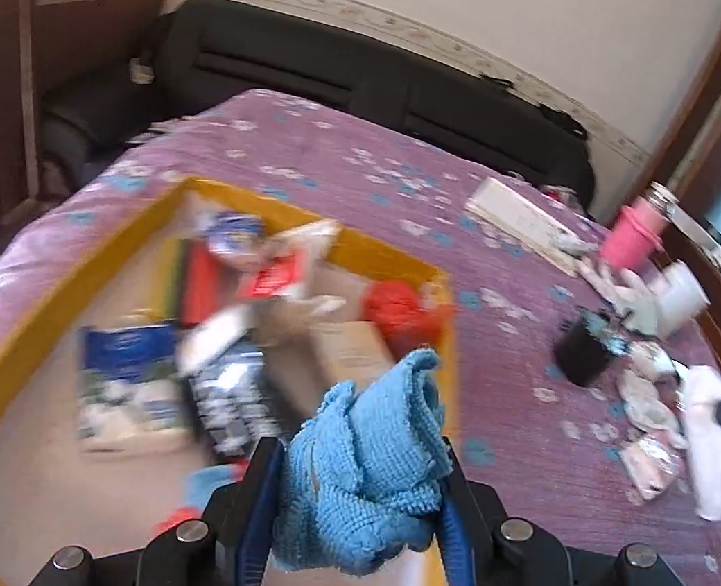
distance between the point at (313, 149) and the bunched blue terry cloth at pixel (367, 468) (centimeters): 53
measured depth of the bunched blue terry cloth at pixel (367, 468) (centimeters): 9
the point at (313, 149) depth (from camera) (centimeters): 56
